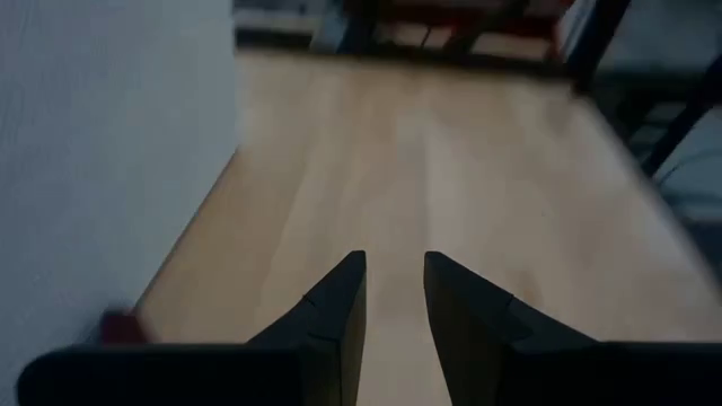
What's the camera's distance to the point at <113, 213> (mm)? Maybe 209 mm.
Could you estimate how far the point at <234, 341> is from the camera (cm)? Looks like 24.7 cm.
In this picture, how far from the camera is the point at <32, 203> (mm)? Depth: 159 mm.
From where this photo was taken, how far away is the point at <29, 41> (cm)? Approximately 14.6 cm.
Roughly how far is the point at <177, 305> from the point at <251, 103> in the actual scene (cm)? The distance is about 30.5 cm.
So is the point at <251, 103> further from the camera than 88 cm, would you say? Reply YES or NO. NO
